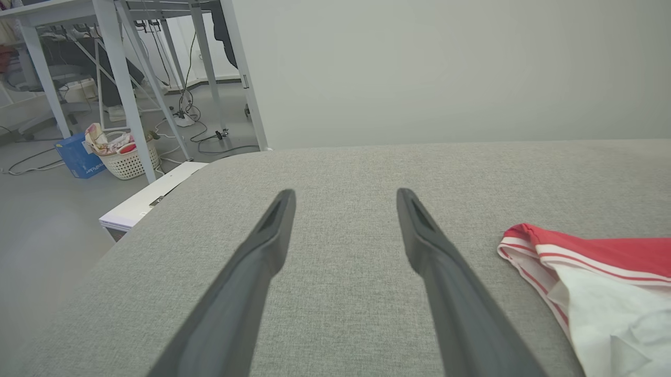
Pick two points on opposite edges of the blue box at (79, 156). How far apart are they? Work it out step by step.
Physical span ≈ 21.6 cm
Edge pixels: (68, 138), (92, 176)
Span in pixels = sqrt((92 - 68)^2 + (176 - 138)^2) = 45 px
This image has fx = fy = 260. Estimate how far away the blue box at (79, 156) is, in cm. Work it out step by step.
Distance = focal length * physical span / span in pixels = 260 * 21.6 / 45 = 124.8 cm
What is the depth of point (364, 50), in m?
0.591
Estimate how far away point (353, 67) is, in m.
0.616
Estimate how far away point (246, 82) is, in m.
0.687
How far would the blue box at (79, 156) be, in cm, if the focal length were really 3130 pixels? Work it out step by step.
Distance = focal length * physical span / span in pixels = 3130 * 21.6 / 45 = 1502.4 cm
